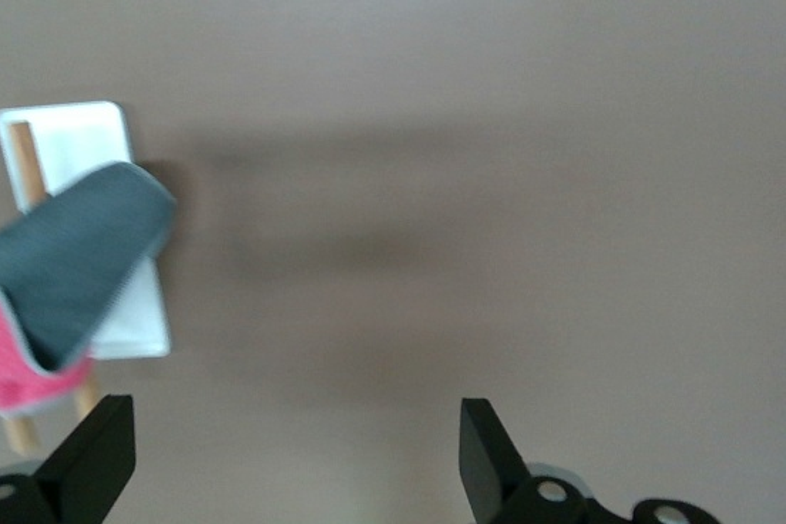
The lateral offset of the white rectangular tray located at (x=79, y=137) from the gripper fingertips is 20.8 cm to the left.
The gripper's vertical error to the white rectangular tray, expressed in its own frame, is 8.8 cm up.
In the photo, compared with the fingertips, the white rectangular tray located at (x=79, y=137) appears higher.
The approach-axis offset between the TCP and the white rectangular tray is 31.1 cm.
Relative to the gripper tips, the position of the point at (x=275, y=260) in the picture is higher.
